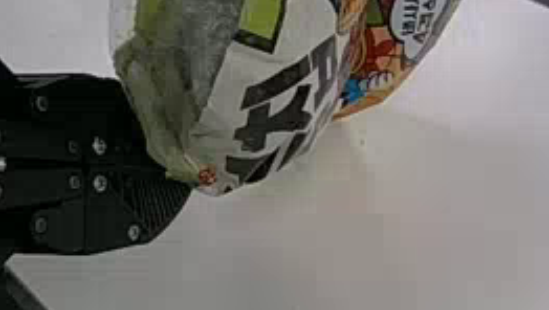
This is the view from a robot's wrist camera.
Compared with pixel (516,36), is pixel (254,235) closer to the camera? Answer: yes
Compared with pixel (294,300), is pixel (327,210) closer to the camera? Answer: no
So how far away from us is pixel (508,246) in this picture? Roughly is fine. Write numbers in words. Answer: ten inches
